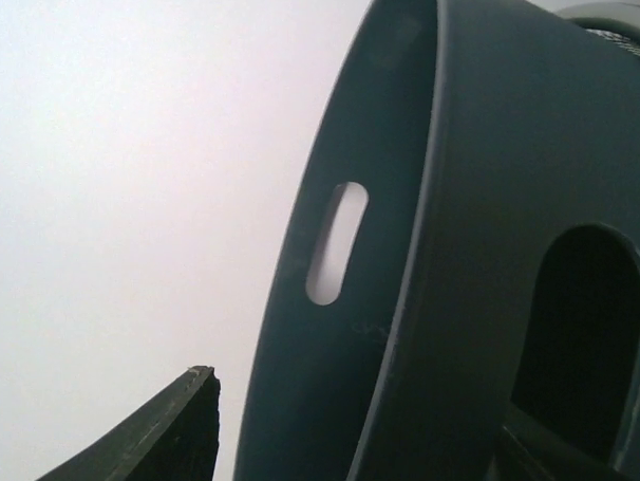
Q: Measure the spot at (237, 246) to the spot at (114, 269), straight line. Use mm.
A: Around 83 millimeters, point to point.
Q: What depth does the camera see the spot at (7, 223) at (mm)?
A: Estimated at 263 millimeters.
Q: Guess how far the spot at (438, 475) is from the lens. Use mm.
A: It's about 67 millimeters away.
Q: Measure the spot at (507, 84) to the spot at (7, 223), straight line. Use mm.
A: approx 301 millimeters
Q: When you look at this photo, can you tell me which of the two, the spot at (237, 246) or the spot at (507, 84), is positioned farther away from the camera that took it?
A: The farther one is the spot at (237, 246).
